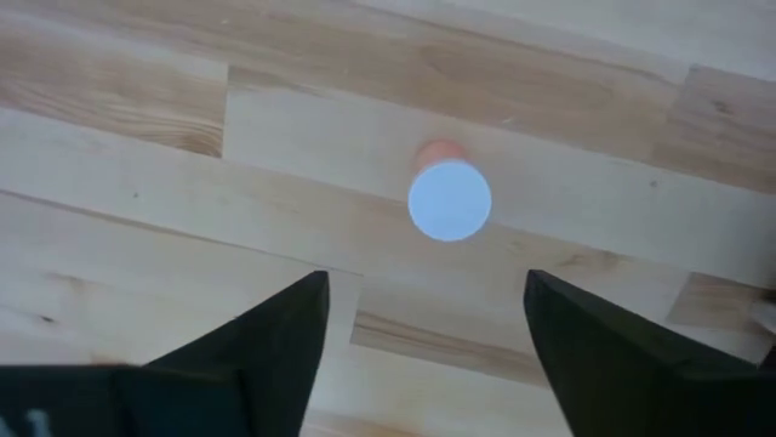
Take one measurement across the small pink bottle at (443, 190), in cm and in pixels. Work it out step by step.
Physical size ≈ 2.6 cm
Opposite edges: (412, 186), (491, 197)
Size in pixels = √((491 − 412)² + (197 − 186)²) = 80 px
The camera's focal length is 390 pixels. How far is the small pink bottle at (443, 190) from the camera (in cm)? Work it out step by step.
Distance from the camera = focal length × physical size ÷ size in pixels = 390 × 2.6 ÷ 80 = 12.7 cm
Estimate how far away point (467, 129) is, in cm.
18.0
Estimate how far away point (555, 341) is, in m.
0.089
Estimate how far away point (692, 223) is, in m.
0.184
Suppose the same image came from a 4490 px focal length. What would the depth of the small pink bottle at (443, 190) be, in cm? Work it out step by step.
Distance from the camera = focal length × physical size ÷ size in pixels = 4490 × 2.6 ÷ 80 = 145.9 cm
